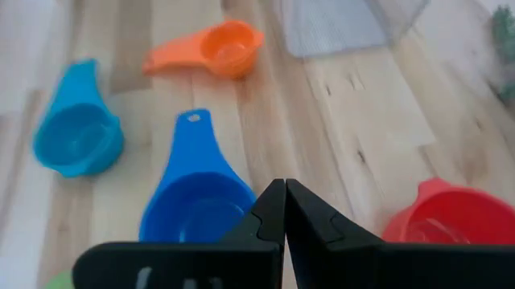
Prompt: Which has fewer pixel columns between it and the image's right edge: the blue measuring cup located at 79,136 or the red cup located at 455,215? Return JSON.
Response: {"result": "the red cup"}

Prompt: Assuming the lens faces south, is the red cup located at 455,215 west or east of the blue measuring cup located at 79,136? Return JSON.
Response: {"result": "west"}

